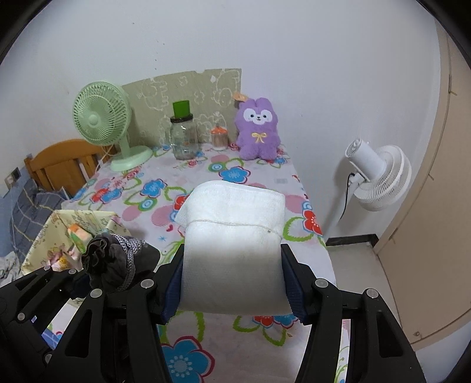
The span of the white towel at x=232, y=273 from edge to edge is 5.5 cm.
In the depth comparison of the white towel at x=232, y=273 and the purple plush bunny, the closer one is the white towel.
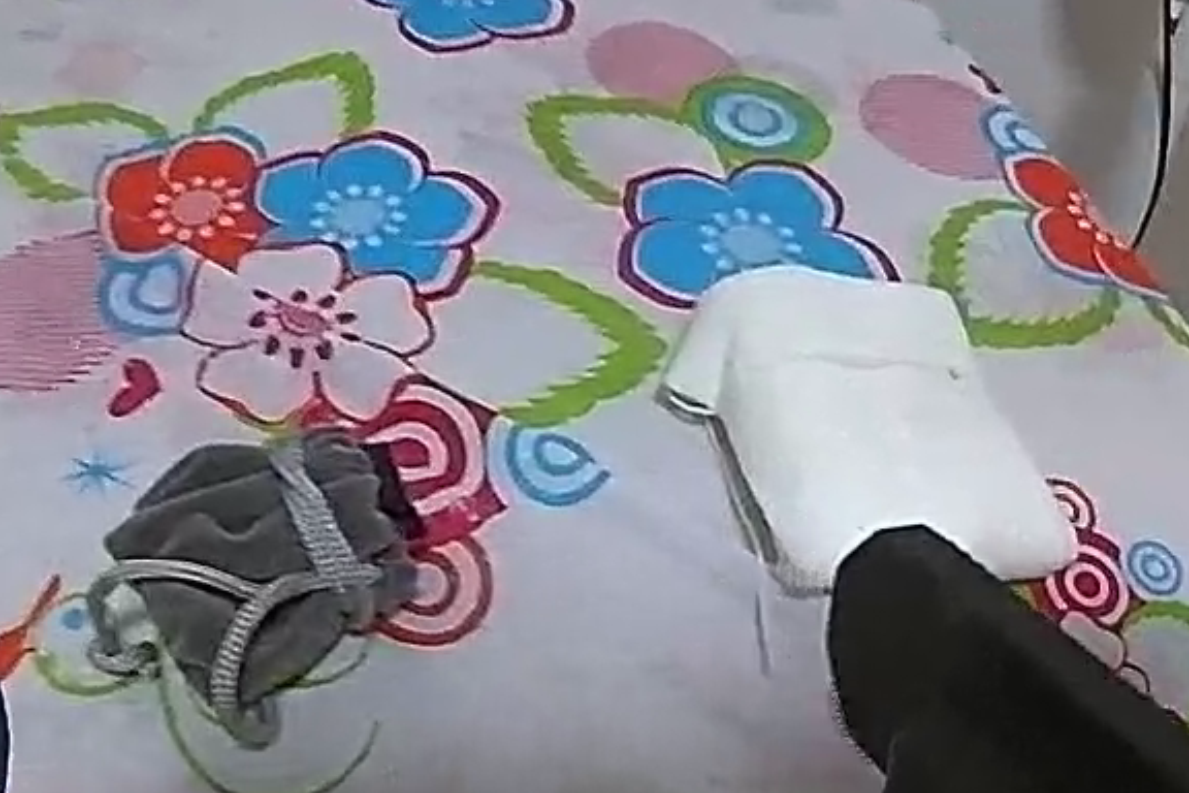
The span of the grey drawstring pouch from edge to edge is 6.0 cm.
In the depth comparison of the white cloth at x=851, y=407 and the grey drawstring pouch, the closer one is the grey drawstring pouch.
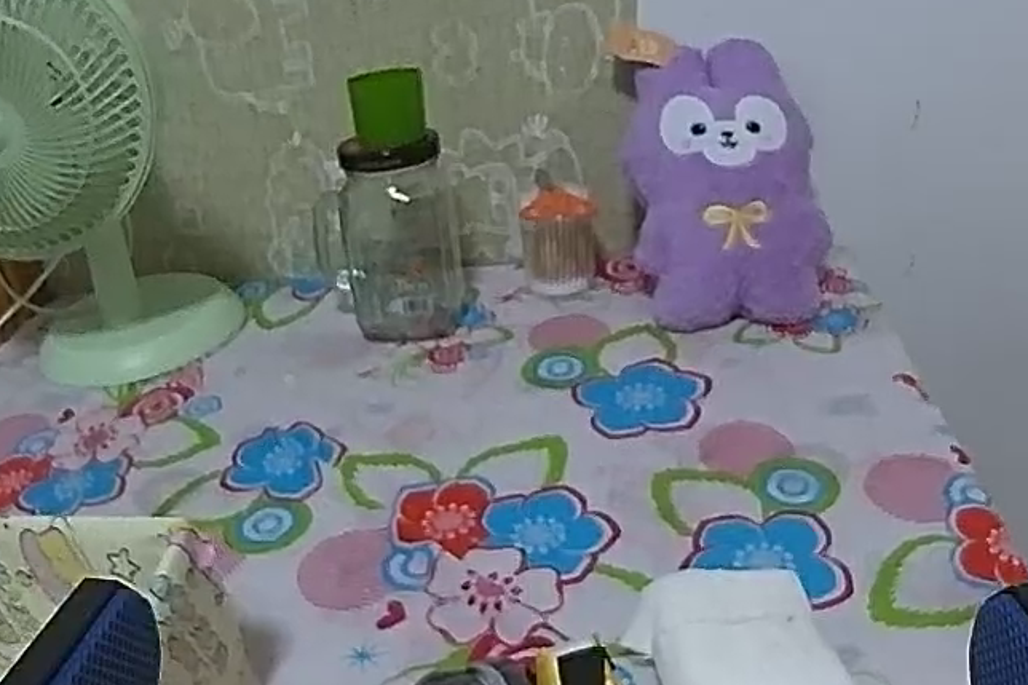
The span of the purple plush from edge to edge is 12.0 cm.
